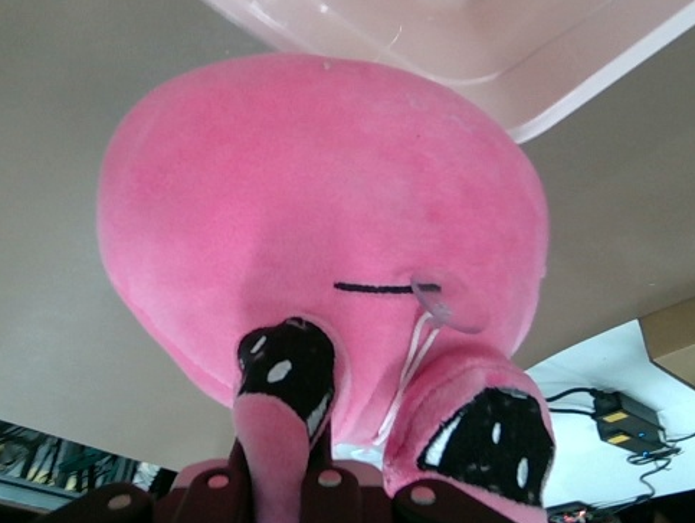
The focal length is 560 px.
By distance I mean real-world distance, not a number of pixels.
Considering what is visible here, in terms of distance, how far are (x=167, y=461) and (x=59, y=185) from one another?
779 millimetres

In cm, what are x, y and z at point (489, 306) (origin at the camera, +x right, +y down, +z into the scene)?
(4.8, 1.5, 19.4)

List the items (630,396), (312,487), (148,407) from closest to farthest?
1. (312,487)
2. (630,396)
3. (148,407)

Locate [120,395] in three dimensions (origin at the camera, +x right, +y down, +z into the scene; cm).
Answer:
(-37.5, 22.0, 91.1)

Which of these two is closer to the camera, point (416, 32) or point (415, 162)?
point (415, 162)

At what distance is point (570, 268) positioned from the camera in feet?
2.02

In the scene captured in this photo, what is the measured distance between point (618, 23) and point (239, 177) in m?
0.24

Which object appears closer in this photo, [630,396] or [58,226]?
[58,226]

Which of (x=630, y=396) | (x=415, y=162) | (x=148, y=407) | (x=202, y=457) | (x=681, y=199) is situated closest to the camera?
(x=415, y=162)

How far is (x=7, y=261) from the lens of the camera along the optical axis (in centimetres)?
64.4

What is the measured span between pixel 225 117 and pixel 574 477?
1141 mm

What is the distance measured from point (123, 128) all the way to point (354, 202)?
3.58 inches

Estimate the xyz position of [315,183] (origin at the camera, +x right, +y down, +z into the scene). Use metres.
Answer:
(-0.010, -0.024, 0.168)

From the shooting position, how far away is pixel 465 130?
0.616 ft

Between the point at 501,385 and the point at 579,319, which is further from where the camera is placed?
the point at 579,319

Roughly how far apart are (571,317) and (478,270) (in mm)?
555

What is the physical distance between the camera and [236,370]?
0.543 feet

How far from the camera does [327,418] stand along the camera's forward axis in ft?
0.45

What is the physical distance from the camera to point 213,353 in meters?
0.18

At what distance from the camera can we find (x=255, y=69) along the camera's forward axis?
0.19 metres

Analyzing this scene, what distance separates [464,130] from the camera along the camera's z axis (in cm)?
18.7

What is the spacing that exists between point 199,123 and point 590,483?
1.19 m

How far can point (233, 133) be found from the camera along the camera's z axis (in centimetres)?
17.2
